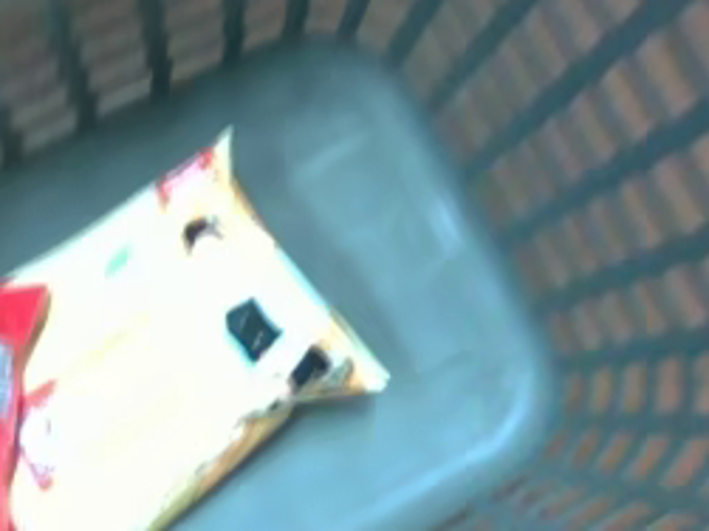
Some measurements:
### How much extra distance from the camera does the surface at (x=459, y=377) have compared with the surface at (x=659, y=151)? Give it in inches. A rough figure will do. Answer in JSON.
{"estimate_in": 4}

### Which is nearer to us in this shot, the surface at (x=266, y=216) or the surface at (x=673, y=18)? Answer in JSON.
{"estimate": "surface at (x=673, y=18)"}

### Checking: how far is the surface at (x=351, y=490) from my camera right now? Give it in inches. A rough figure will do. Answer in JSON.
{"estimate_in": 16}

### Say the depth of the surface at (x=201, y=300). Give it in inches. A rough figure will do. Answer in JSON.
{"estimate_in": 15}

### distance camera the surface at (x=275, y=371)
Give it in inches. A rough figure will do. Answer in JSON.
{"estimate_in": 14}

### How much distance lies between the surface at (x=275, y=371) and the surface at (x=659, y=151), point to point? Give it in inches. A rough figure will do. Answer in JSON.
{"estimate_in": 6}

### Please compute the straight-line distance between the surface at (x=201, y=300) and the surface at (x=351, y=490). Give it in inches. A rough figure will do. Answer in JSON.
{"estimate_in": 4}

